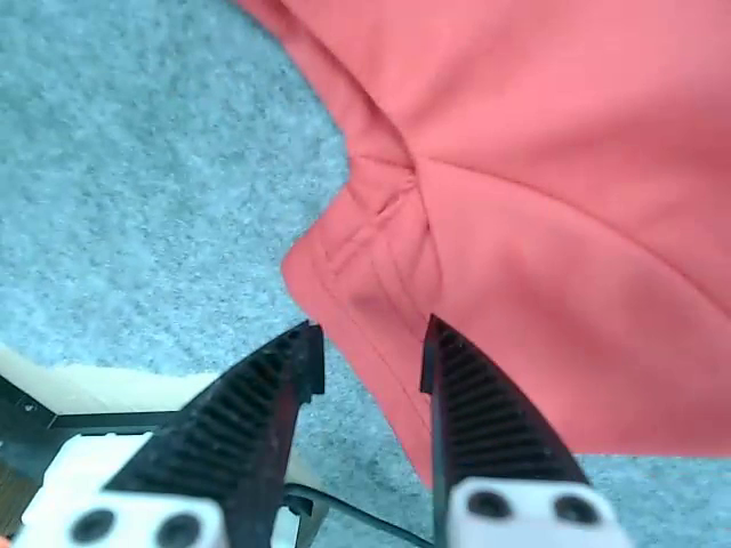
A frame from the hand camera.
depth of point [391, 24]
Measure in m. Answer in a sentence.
It's roughly 0.117 m from the lens.
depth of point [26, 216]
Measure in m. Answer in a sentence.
It's roughly 0.152 m from the lens.
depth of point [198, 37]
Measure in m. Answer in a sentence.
It's roughly 0.122 m from the lens.
